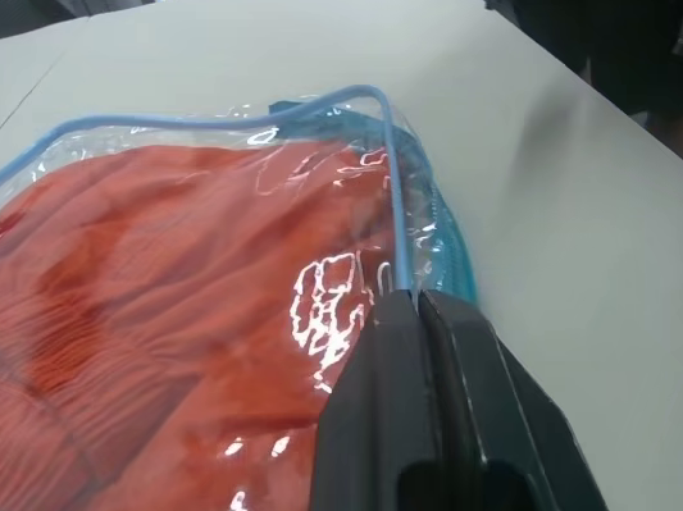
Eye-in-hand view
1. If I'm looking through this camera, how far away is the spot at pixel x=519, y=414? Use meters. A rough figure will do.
Approx. 0.06 m
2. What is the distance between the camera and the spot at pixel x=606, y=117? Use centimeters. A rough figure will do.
Approx. 28 cm
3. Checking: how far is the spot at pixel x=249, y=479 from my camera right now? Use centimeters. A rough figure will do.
Approx. 10 cm
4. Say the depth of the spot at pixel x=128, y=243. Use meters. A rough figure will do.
Approx. 0.17 m
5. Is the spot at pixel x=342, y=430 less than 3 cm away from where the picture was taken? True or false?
False
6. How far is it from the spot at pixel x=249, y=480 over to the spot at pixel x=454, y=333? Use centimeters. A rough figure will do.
Approx. 6 cm
